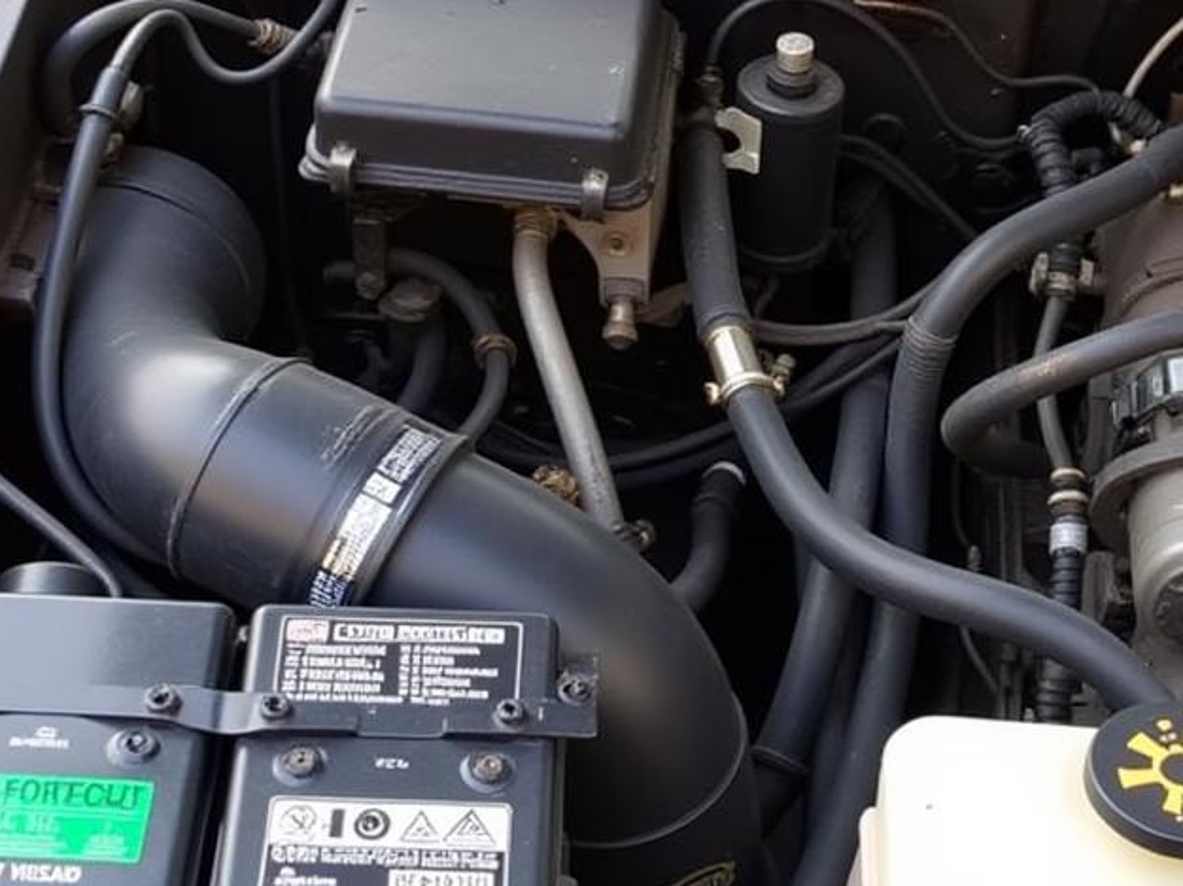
Q: how far away is the battery at pixel x=392, y=869 from the fuse box lid at pixel x=497, y=74
[feet] Just the number.
A: 1.5
Q: Which of the fuse box lid at pixel x=497, y=74 and the battery at pixel x=392, y=869 is the camera farther from?
A: fuse box lid
